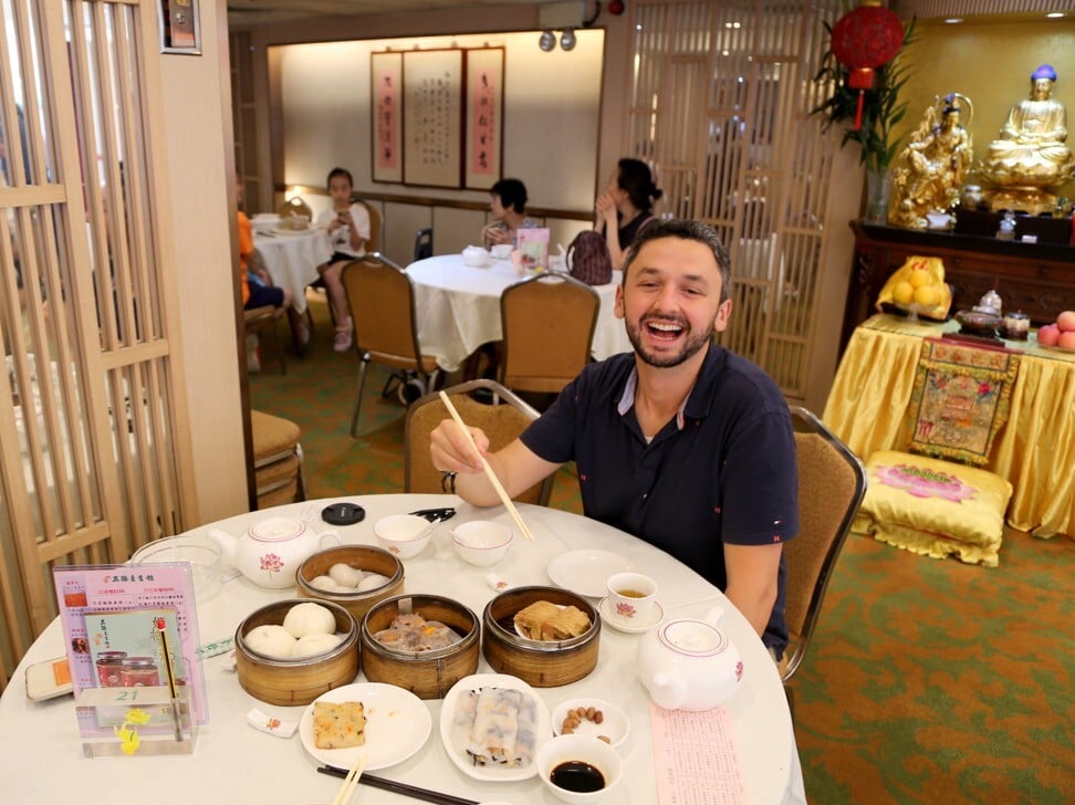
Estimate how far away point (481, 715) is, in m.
1.074
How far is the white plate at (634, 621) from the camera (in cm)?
132.7
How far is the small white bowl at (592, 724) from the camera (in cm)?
109.1
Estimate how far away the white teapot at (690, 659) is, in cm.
111.7
